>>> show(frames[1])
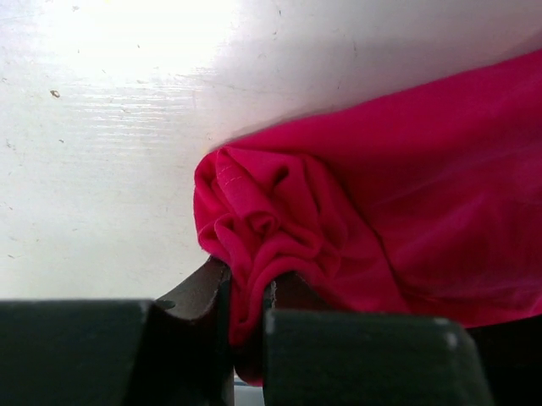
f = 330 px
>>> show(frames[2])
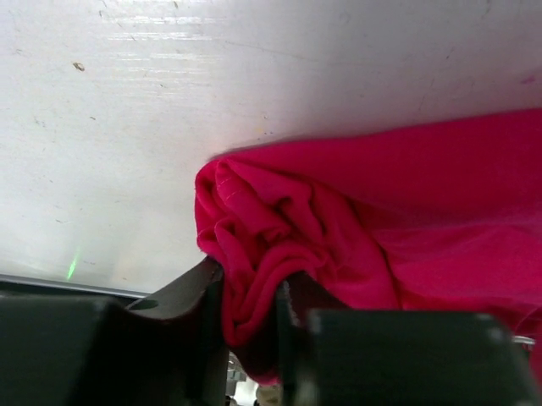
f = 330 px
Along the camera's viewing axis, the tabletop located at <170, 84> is 9.9 cm out.
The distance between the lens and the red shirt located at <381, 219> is 12.4 cm.
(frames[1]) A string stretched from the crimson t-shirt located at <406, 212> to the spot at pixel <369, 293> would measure 4.7 cm.
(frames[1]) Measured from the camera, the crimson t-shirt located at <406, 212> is 14.3 cm away.
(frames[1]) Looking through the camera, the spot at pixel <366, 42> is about 10.1 cm away.
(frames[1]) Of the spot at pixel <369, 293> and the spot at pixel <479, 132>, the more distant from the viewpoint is the spot at pixel <369, 293>.
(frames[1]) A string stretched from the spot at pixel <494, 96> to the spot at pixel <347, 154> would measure 4.8 cm.
